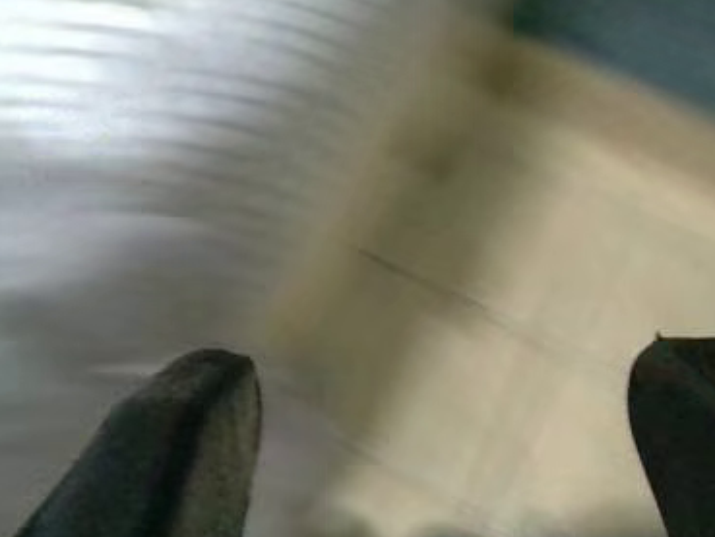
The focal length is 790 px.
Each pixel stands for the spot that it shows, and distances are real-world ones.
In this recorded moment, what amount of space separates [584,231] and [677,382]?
30.65 inches

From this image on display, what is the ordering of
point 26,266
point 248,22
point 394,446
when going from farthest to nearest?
point 394,446 > point 248,22 > point 26,266

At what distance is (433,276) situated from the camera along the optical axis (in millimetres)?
808

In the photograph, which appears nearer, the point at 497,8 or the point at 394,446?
the point at 394,446

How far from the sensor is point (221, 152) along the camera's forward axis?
0.348 m

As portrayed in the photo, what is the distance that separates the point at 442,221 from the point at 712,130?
12.35 inches

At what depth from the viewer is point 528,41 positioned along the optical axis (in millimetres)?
864

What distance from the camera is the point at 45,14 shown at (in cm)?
32.2

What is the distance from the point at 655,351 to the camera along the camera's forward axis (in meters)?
0.094

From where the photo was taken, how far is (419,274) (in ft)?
2.652

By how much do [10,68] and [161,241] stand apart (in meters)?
0.087

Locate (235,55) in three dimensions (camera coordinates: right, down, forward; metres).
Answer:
(-0.053, -0.093, 0.349)

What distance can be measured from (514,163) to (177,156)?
599 mm

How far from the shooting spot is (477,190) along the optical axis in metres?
0.850

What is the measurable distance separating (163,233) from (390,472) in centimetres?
43.1

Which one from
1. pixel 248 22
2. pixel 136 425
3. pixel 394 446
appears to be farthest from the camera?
pixel 394 446

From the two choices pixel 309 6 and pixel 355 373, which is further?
pixel 355 373

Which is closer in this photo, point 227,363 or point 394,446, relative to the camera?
point 227,363

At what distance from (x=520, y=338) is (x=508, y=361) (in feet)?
0.093

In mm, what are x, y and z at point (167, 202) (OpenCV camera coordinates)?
(-79, -27, 332)

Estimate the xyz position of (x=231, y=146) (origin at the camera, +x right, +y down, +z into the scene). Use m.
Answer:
(-0.055, -0.054, 0.352)

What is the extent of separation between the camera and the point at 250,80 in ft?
1.157

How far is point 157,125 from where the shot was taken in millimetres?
323
